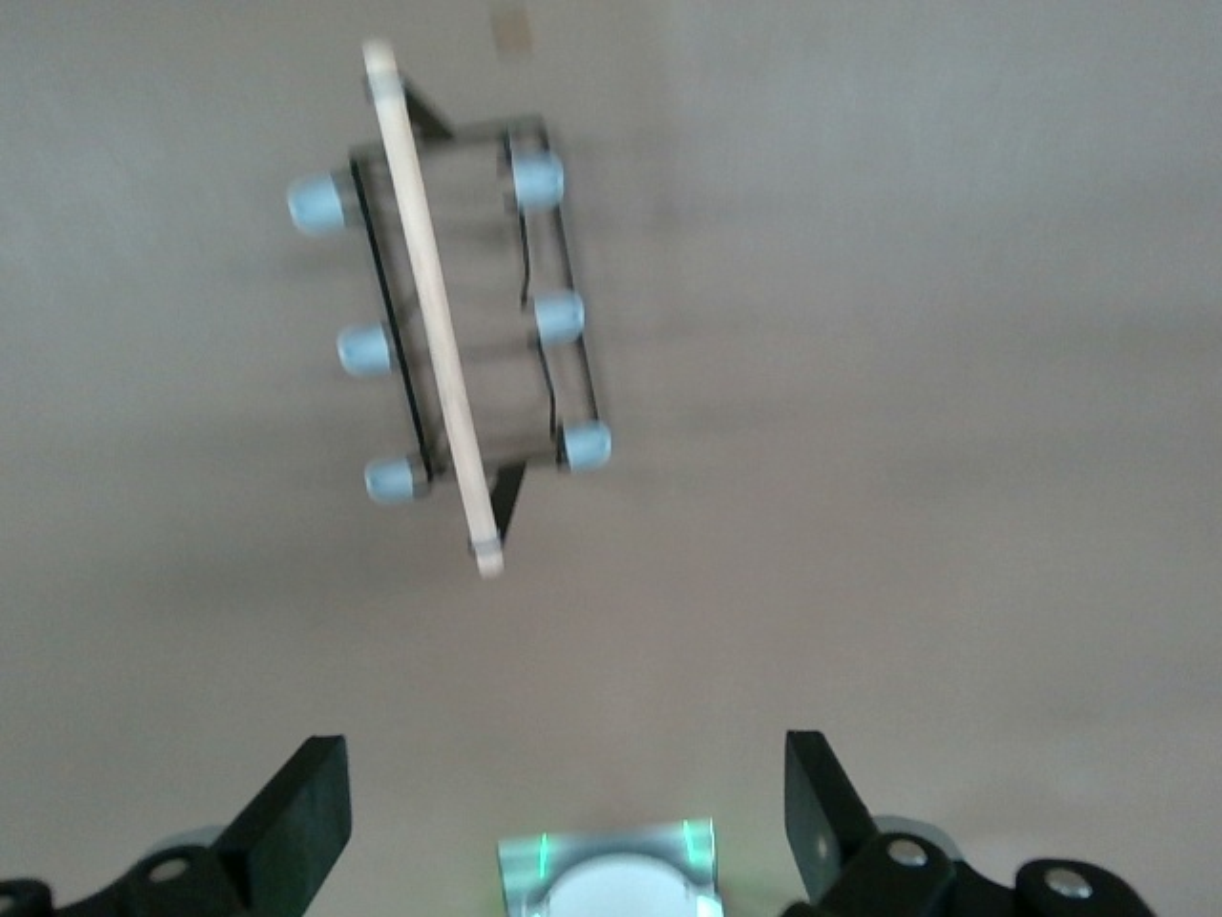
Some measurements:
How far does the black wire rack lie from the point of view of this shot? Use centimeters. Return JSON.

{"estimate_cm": 48.9}

